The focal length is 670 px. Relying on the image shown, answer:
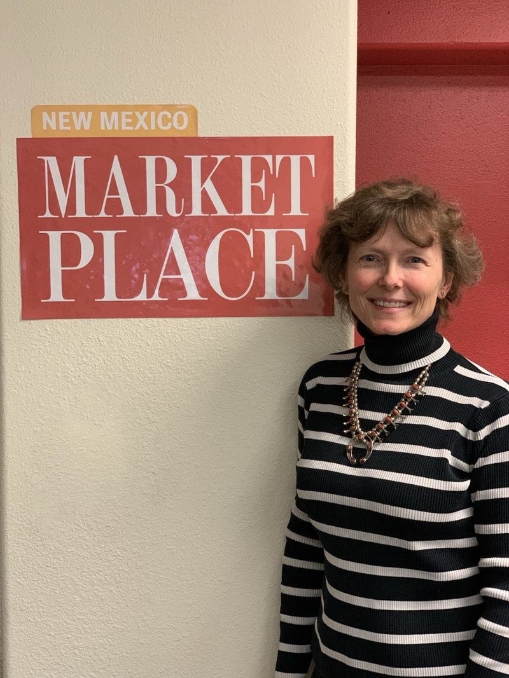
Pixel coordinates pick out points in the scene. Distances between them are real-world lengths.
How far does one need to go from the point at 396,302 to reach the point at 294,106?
0.49 metres

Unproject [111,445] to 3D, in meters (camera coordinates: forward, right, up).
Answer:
(1.45, -0.31, -0.23)

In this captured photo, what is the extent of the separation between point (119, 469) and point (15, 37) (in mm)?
936

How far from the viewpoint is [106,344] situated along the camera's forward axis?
1.43 meters

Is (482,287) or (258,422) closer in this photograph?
(258,422)

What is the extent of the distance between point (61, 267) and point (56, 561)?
64cm

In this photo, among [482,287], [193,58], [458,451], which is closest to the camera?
[458,451]

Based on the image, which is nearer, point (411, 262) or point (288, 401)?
point (411, 262)

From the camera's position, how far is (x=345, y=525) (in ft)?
3.95

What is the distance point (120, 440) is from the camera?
4.75 ft

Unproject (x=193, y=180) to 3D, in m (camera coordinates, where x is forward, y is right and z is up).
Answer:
(1.41, -0.13, 0.34)

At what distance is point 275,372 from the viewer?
145cm

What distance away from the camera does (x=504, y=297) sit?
182cm

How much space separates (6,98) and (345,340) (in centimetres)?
88

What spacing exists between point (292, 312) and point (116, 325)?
1.24 feet

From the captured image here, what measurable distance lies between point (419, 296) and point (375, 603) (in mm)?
550

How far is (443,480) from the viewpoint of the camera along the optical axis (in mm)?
1124

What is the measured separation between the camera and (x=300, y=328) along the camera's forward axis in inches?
56.7

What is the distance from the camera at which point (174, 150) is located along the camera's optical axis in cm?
140

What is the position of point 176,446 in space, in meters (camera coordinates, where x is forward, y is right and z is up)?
(1.45, -0.17, -0.23)

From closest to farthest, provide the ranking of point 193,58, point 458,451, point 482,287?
1. point 458,451
2. point 193,58
3. point 482,287

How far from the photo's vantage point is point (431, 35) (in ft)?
5.64

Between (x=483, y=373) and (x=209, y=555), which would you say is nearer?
(x=483, y=373)
